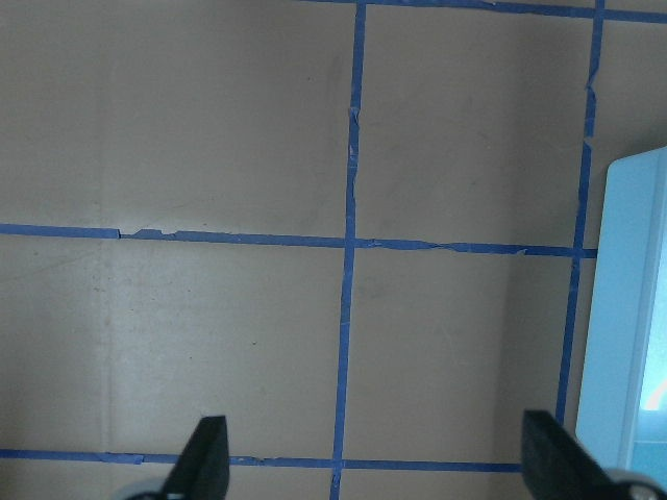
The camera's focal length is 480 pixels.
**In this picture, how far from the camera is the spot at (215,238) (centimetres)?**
The depth is 49.3 centimetres.

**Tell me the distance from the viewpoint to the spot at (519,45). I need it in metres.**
Depth: 0.480 metres.

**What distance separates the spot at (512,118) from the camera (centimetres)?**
Its depth is about 48.8 centimetres.

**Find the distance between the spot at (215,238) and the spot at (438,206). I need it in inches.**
Close to 9.0 inches.

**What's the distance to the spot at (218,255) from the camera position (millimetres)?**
I'd estimate 495 millimetres.

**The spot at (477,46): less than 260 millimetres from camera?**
No

